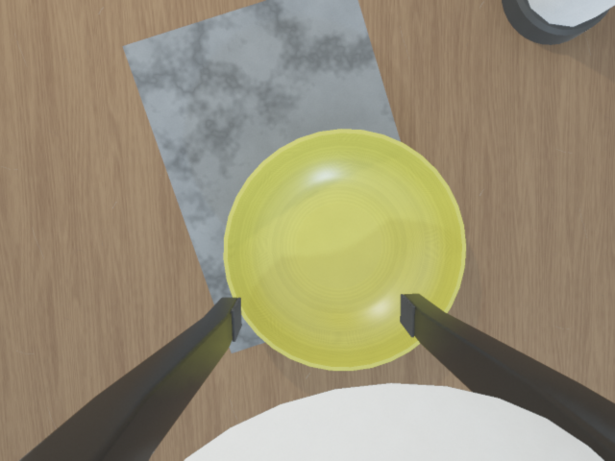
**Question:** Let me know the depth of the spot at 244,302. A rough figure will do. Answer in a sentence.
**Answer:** The camera depth at the spot at 244,302 is 0.28 m.

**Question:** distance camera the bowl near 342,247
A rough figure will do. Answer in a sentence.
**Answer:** In camera coordinates, the bowl near 342,247 has a depth of 0.32 m.

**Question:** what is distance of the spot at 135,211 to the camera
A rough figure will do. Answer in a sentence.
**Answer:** From the lens, the spot at 135,211 is about 0.31 m away.

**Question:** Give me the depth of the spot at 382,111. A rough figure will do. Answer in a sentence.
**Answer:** Looking through the camera, the spot at 382,111 is about 0.31 m away.

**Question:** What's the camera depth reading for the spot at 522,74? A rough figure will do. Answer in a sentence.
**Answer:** The spot at 522,74 lies at roughly 0.31 m from the camera.

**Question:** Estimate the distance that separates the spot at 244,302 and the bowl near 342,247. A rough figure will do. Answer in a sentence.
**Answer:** Taking depth into account, the spot at 244,302 and the bowl near 342,247 are 0.10 m apart.

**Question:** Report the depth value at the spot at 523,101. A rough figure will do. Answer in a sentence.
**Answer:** The camera sees the spot at 523,101 at a depth of 0.32 m.

